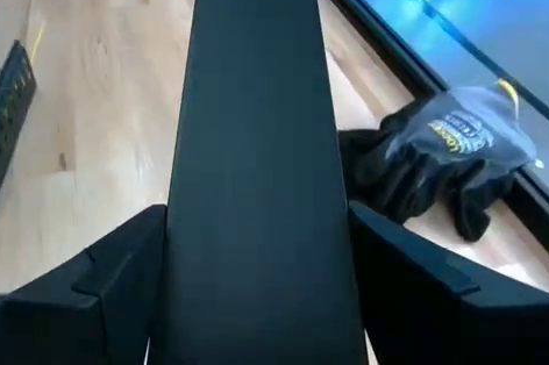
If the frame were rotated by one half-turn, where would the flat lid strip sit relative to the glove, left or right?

right

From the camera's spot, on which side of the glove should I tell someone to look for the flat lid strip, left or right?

left

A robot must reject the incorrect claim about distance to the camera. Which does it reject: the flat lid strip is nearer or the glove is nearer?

the glove is nearer

